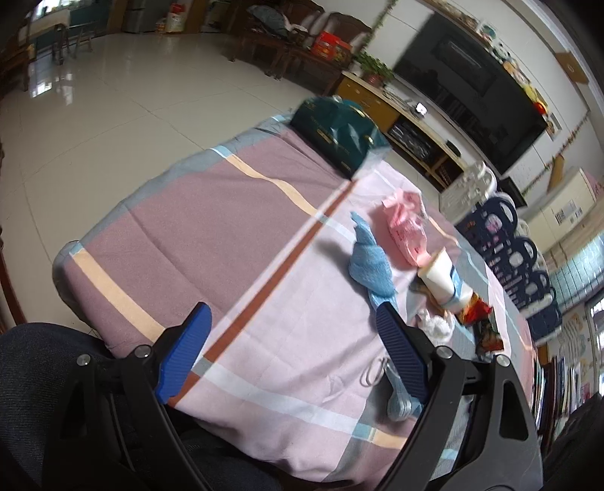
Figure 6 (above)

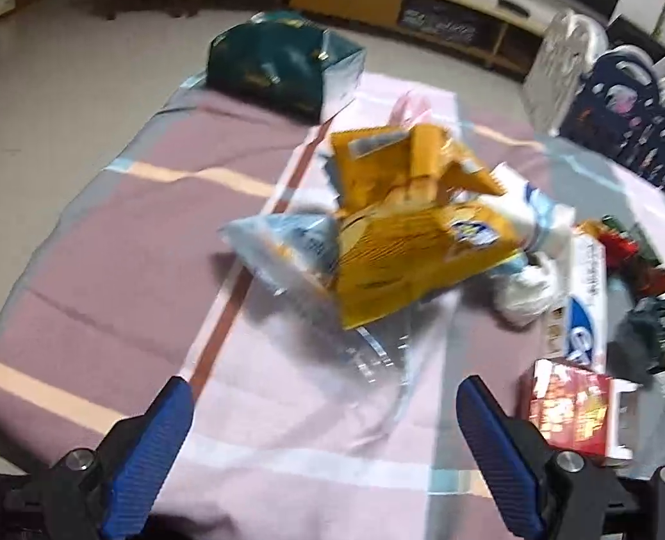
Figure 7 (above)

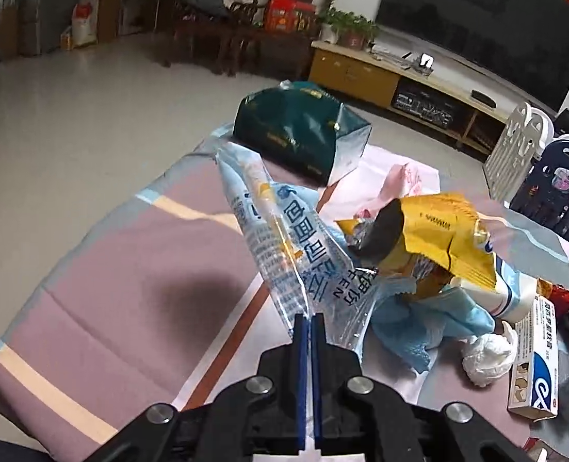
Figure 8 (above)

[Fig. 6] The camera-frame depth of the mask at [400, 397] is 0.165 m.
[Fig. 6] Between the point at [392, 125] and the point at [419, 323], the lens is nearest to the point at [419, 323].
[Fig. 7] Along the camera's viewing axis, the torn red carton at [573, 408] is 0.201 m out.
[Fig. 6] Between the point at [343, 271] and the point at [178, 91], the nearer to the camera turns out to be the point at [343, 271].
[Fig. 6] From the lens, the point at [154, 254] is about 0.170 m away.
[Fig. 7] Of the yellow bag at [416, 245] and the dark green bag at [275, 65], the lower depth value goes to the yellow bag.
